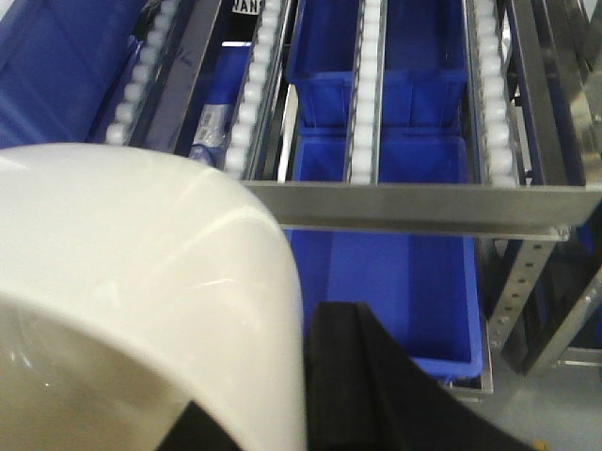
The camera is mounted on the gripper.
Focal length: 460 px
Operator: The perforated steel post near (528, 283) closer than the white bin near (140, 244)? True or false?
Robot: False
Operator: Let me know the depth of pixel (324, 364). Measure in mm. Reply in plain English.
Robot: The camera sees pixel (324, 364) at a depth of 90mm.
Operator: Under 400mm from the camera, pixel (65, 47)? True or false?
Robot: False
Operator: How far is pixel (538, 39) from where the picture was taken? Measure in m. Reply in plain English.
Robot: Seen from the camera, pixel (538, 39) lies at a depth of 0.60m.
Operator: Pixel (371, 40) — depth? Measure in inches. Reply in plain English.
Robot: The z-distance from the camera to pixel (371, 40) is 24in.
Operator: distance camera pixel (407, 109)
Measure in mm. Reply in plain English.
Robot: Pixel (407, 109) sits 911mm from the camera.
